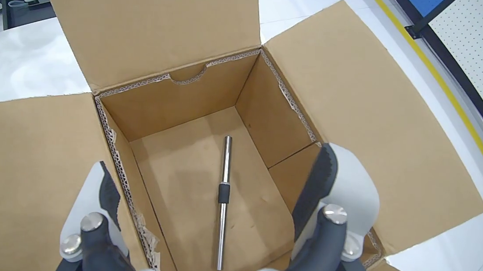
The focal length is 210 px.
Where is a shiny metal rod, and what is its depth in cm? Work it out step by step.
Pixel: (225, 186)
Endpoints: (219, 270), (227, 135)
Span in the image = √((227 − 219)² + (270 − 135)²) = 135 px
True span ≈ 21.6 cm
Distance = focal length × true span ÷ span in the image = 210 × 21.6 ÷ 135 = 33.6 cm
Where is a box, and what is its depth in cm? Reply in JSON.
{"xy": [176, 67], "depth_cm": 25.9}
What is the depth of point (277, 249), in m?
0.353
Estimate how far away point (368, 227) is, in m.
0.078
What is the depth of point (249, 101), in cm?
37.1
